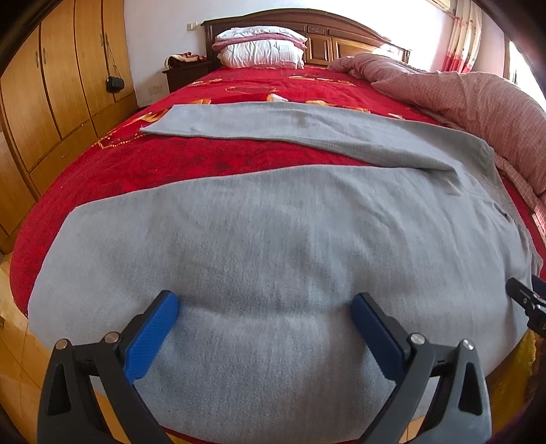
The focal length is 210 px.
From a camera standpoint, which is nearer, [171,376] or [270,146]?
[171,376]

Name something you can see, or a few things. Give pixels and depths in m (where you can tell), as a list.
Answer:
- red patterned bedspread (143, 164): 0.189 m
- dark wooden headboard (341, 32)

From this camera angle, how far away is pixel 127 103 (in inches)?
62.60

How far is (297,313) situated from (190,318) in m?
0.05

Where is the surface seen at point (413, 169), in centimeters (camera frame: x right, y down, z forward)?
(15.5, -6.7, 17.0)

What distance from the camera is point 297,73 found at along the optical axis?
86.1cm

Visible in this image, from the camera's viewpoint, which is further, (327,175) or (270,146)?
(270,146)

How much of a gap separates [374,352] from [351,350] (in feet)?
0.05

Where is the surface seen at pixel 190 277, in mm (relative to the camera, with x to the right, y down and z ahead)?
(-40, 24, 109)

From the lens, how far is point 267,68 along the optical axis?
1064mm

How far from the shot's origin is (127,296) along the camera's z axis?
10.0 cm

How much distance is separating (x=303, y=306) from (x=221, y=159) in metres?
0.15

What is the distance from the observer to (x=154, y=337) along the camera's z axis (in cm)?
7.4

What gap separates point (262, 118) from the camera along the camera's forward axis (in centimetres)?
26.5

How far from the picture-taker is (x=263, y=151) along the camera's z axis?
0.626ft

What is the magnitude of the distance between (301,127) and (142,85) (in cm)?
253.4

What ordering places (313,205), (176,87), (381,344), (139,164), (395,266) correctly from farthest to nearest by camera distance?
(176,87), (139,164), (313,205), (395,266), (381,344)

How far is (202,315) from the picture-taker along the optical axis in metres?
0.10
